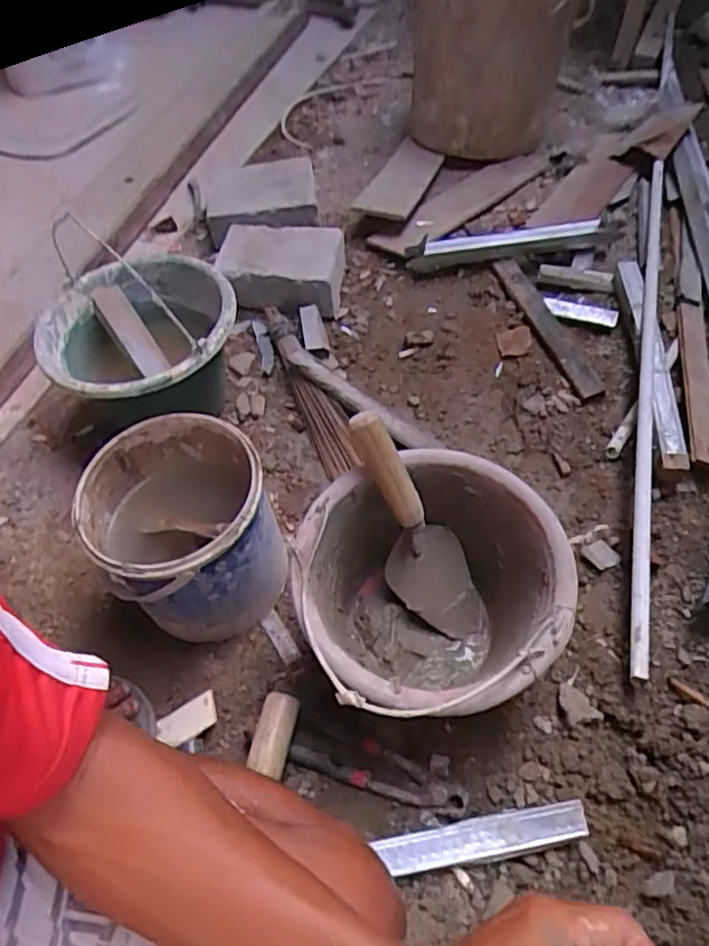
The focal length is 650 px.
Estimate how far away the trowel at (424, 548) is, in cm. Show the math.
Edge pixels: (367, 411), (453, 639)
Physical size ≈ 25.4 cm
Size in the image = √((453 − 367)² + (639 − 411)²) = 244 px
Depth = focal length × physical size ÷ size in the image = 650 × 25.4 ÷ 244 = 67.7 cm
